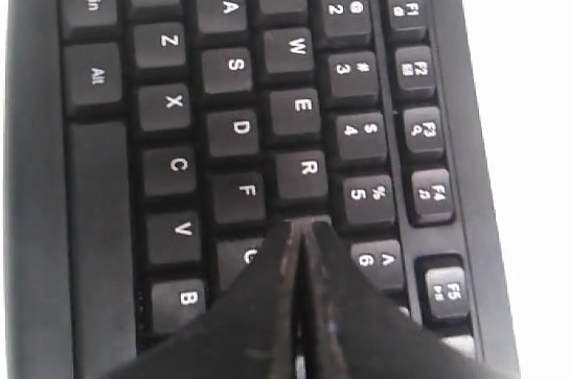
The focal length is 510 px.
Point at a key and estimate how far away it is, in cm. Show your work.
Pixel: (89, 12)
Edge pixels: (60, 6), (117, 3)
Size in pixels = sqrt((117 - 60)^2 + (6 - 3)^2) = 57 px
Actual size: about 1.7 cm
Distance from the camera = focal length * actual size / size in pixels = 510 * 1.7 / 57 = 15.2 cm
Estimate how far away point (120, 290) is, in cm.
14.1
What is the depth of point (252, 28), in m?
0.156
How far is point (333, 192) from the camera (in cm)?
15.0
